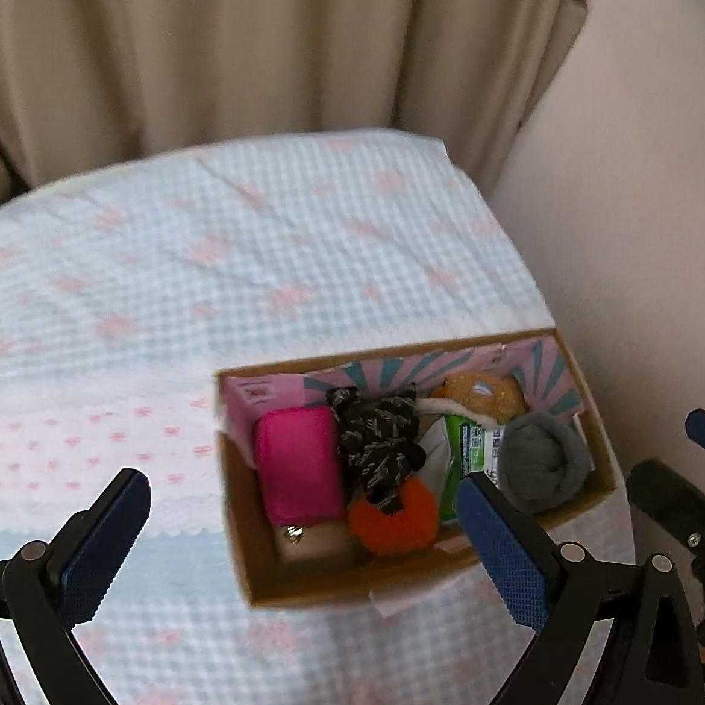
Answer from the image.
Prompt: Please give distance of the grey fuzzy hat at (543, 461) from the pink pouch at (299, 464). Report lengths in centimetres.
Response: Approximately 19.9 cm.

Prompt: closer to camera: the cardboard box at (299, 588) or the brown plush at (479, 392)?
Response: The cardboard box.

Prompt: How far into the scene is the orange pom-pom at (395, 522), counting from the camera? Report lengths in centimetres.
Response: Approximately 26.0 cm.

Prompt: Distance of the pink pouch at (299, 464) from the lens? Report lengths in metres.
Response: Approximately 0.284 m.

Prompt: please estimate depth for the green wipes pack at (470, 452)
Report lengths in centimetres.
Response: Approximately 29.5 cm.

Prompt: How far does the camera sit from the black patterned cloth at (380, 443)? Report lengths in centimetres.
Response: Approximately 28.1 cm.

